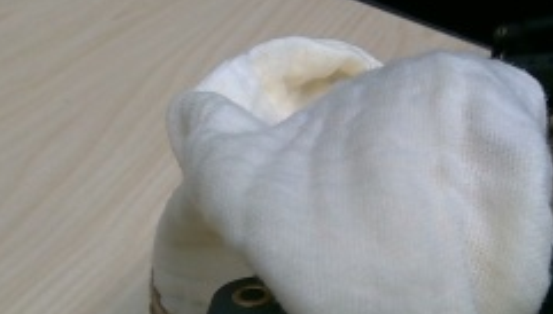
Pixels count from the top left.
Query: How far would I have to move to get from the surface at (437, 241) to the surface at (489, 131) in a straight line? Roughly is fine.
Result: I get 19 millimeters.
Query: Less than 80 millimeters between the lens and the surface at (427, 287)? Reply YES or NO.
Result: YES.
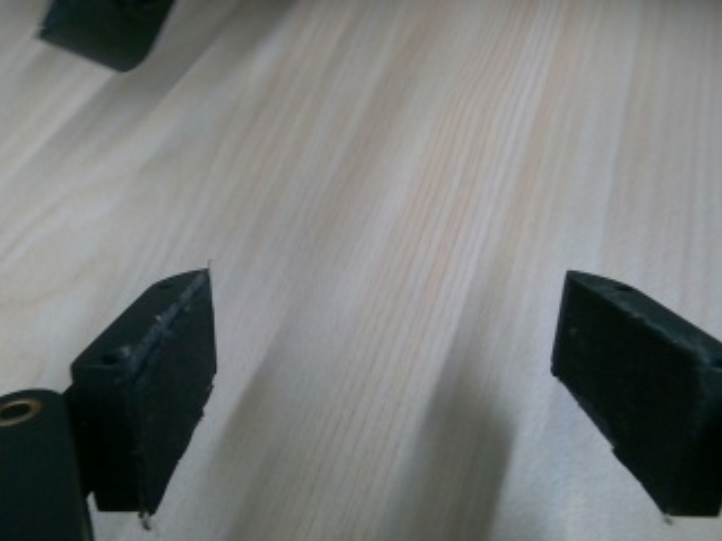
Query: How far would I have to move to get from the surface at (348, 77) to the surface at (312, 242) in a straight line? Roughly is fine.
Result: I get 66 millimeters.
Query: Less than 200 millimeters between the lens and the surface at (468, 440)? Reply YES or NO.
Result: YES.
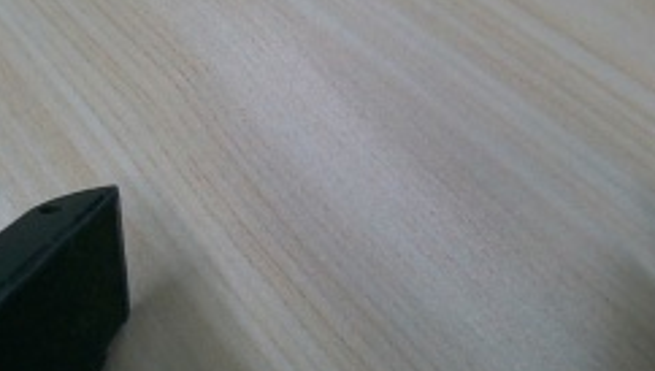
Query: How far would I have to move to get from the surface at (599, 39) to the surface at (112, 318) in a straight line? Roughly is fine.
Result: I get 109 millimeters.
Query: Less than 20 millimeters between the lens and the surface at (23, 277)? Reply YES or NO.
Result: NO.
